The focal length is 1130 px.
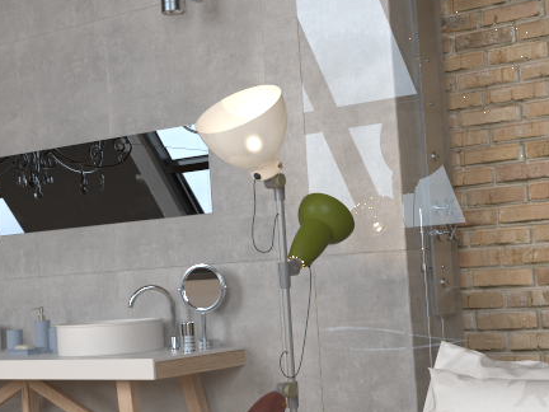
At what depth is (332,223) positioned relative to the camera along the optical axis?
335cm

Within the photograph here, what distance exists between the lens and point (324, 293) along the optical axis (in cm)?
359

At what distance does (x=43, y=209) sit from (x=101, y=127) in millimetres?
509

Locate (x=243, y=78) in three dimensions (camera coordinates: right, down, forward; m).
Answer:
(-0.13, -0.52, 4.58)

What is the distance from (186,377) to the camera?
15.1 feet

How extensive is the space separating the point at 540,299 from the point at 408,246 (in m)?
0.44

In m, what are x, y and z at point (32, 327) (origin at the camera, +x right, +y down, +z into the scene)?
(-1.14, 0.57, 5.27)

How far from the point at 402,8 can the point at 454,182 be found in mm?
561

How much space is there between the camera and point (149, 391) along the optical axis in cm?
485

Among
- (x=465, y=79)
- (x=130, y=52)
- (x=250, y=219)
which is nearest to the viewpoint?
(x=465, y=79)

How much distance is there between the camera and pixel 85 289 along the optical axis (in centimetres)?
507

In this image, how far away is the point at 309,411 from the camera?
4.37m

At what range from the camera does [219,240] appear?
464 cm

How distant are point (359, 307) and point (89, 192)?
1924mm

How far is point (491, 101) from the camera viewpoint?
3.28m

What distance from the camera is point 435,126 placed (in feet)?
11.1

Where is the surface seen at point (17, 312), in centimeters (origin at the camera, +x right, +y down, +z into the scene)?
(-122, 51, 533)

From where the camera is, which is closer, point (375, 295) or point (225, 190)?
point (375, 295)

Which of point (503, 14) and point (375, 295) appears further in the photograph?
point (375, 295)

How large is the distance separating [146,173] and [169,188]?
5.8 inches

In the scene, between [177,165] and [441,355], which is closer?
[441,355]

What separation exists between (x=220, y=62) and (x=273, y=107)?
1641mm

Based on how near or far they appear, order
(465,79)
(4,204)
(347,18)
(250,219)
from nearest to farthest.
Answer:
(465,79) → (347,18) → (250,219) → (4,204)
